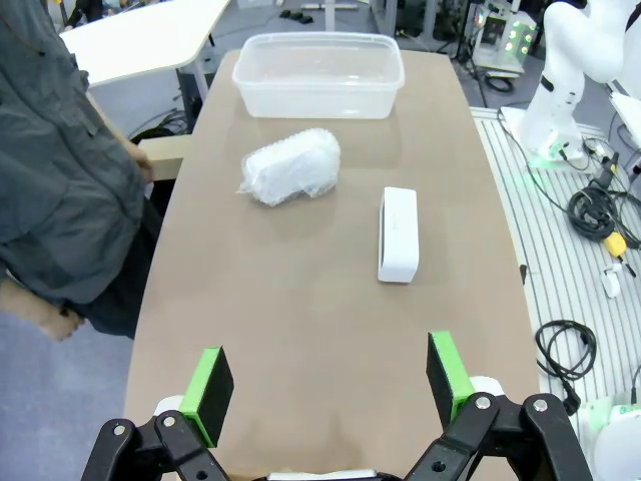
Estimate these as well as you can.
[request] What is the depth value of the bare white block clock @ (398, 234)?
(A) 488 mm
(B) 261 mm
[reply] A
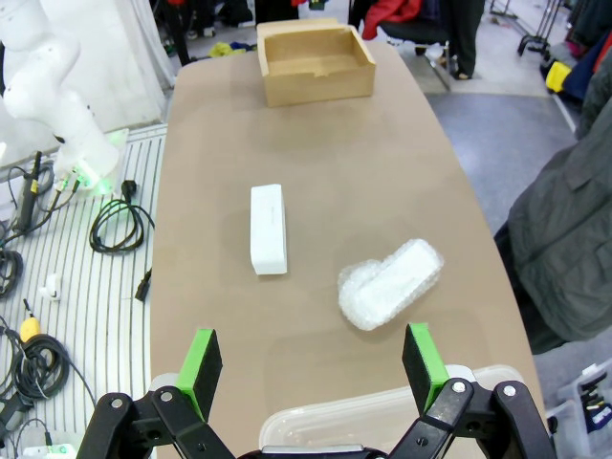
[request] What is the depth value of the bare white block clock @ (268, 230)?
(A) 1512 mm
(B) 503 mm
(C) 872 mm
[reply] B
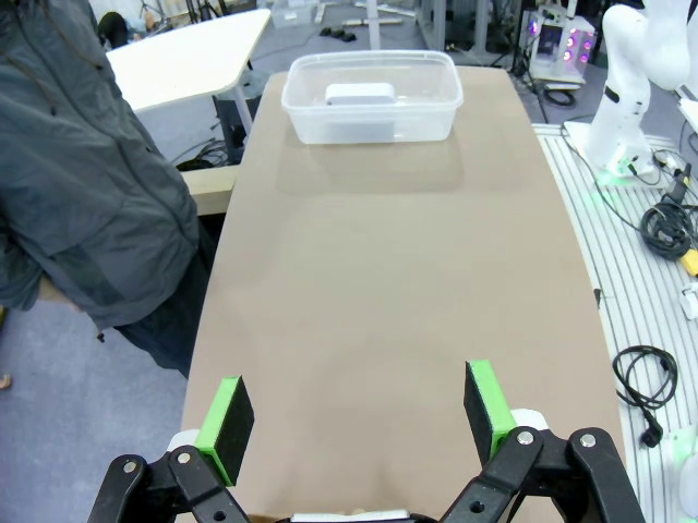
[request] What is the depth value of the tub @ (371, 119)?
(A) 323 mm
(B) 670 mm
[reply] B
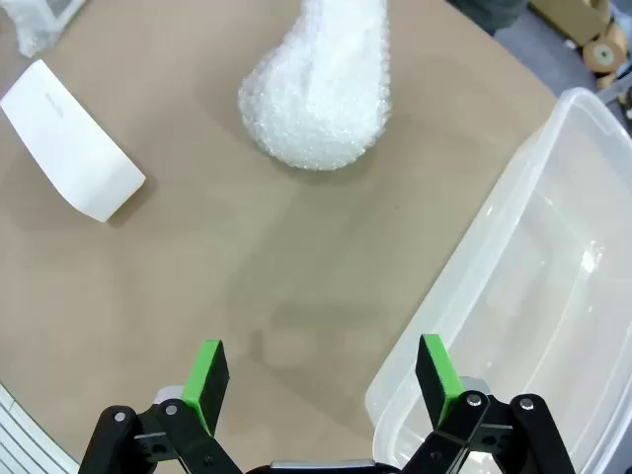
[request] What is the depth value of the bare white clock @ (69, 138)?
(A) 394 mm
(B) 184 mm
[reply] B
